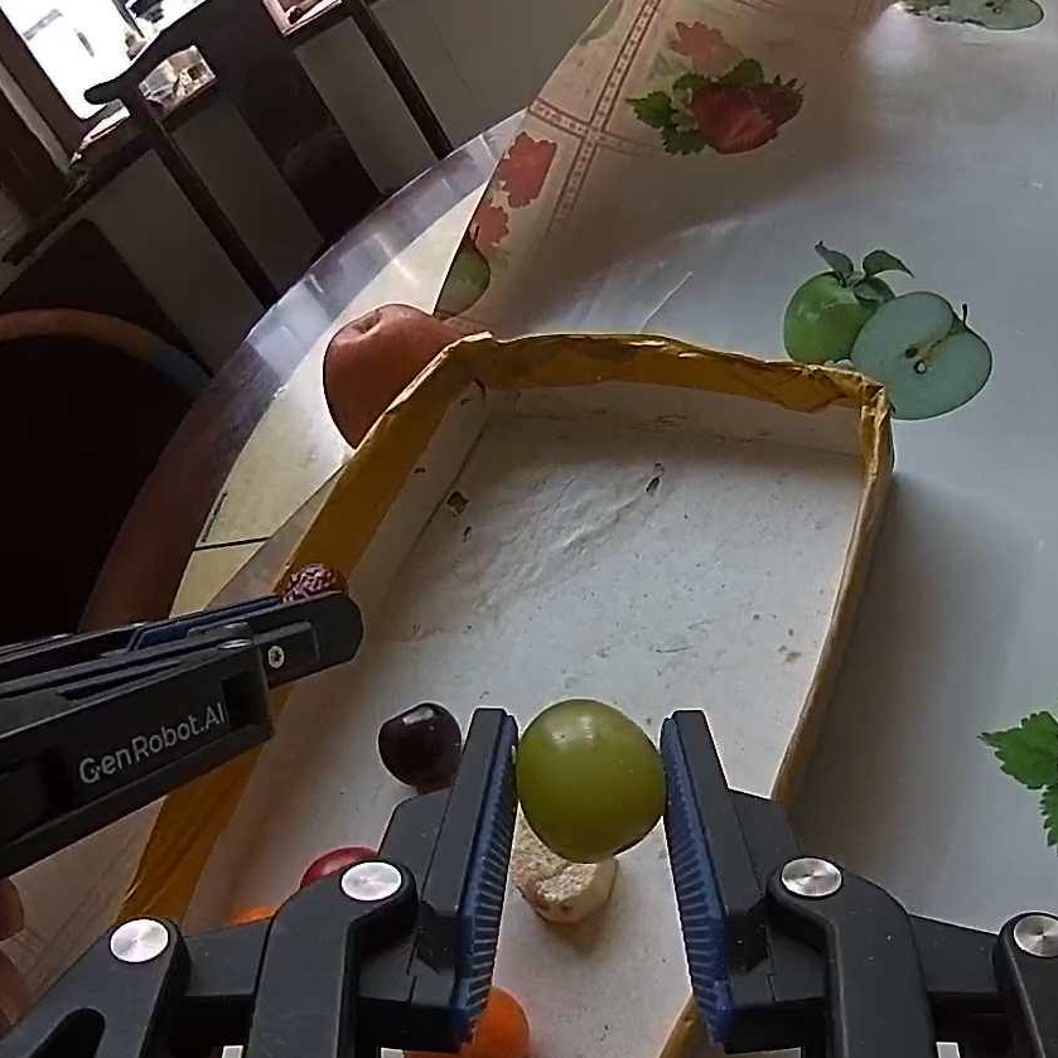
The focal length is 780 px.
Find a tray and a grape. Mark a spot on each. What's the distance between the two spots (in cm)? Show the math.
Tray: at (642, 526), depth ≈ 28.9 cm
Grape: at (587, 766), depth ≈ 11.2 cm
Offset in the image plane ≈ 4.3 cm
Depth offset = 28.9 − 11.2 = 17.7 cm
Straight-line distance = √(offset in the image plane² + depth offset²) = √(4.3² + 17.7²) = 18.2 cm
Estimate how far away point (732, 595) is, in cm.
25.8
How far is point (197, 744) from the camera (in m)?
0.109
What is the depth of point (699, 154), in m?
0.373
